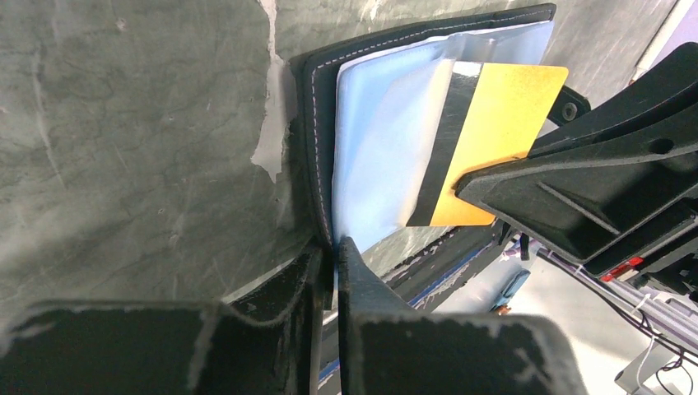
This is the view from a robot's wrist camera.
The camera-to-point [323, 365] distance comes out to 226 millimeters.
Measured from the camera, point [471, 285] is 423 millimeters away.
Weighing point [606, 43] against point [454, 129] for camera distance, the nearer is point [454, 129].
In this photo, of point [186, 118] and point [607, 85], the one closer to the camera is point [186, 118].
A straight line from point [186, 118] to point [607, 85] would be 432 millimeters long.
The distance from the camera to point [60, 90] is 66 millimeters.
